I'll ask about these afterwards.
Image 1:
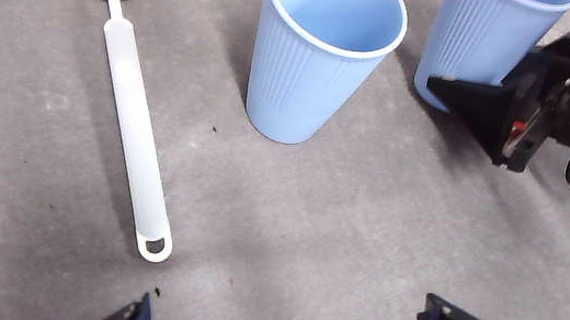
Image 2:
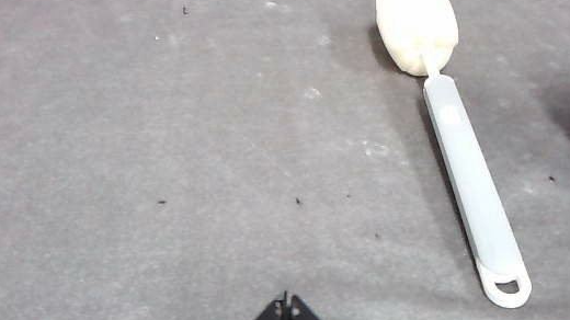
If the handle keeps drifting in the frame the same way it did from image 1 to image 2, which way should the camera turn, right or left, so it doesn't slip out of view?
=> Right.
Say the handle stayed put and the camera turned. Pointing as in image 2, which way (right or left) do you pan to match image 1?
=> Right.
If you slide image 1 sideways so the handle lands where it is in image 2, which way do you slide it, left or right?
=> Right.
